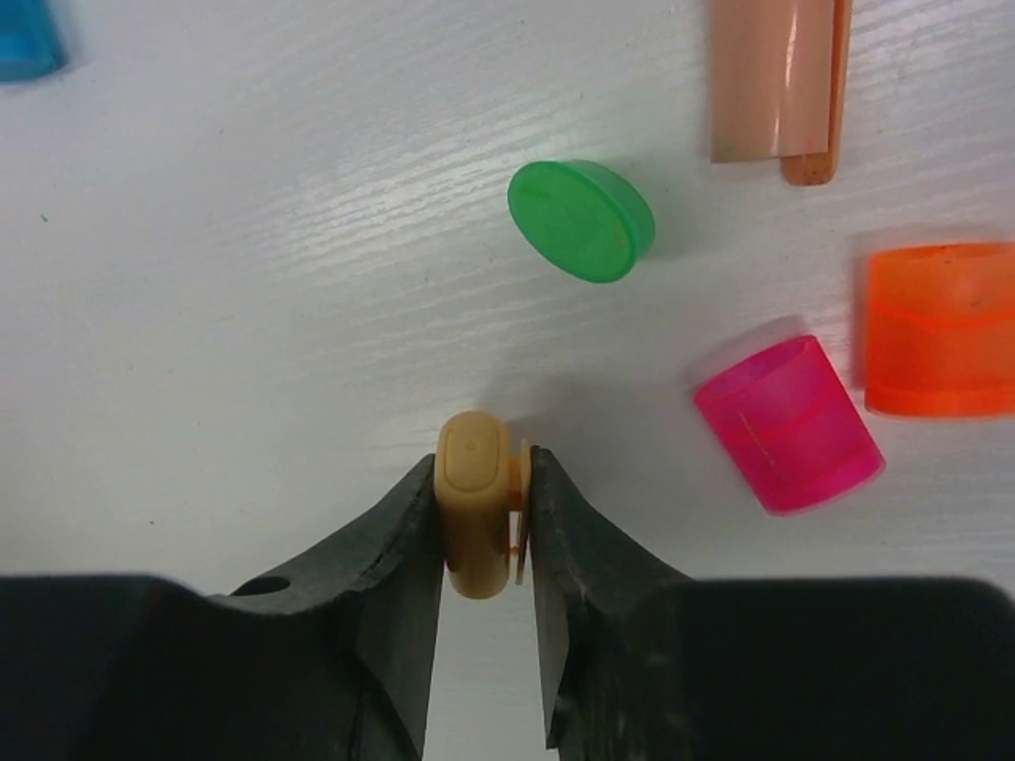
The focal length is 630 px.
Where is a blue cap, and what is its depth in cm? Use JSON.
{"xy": [29, 43], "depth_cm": 15.1}
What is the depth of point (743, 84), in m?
0.10
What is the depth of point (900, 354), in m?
0.12
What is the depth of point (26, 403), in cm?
20.6
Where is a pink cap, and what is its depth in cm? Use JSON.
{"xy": [781, 411], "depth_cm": 12.4}
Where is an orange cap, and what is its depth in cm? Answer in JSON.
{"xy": [942, 300], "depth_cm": 11.0}
